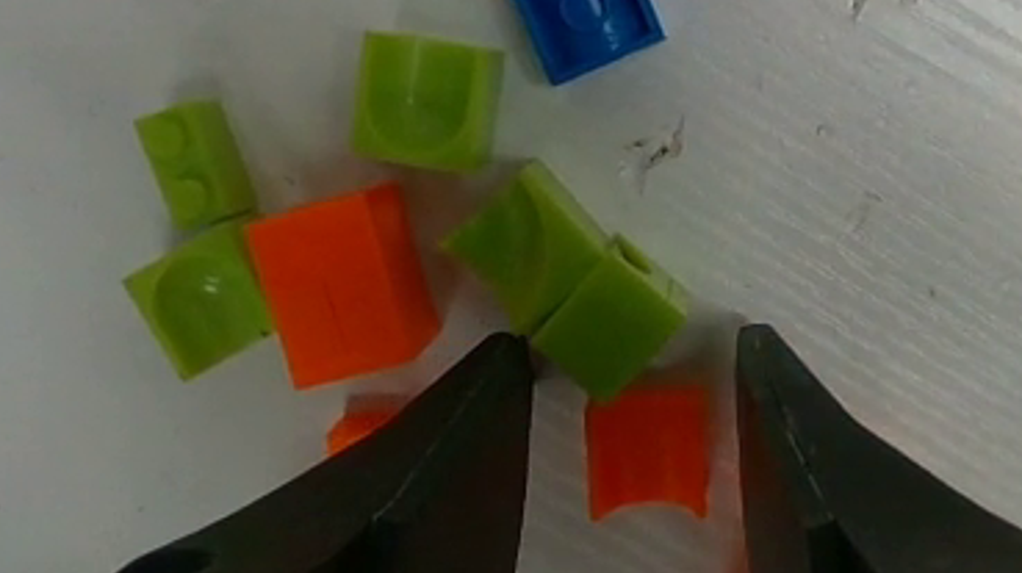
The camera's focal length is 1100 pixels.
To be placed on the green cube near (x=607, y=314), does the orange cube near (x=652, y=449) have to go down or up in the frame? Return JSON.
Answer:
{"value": "up"}
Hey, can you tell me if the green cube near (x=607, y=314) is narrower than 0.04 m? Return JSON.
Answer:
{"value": true}
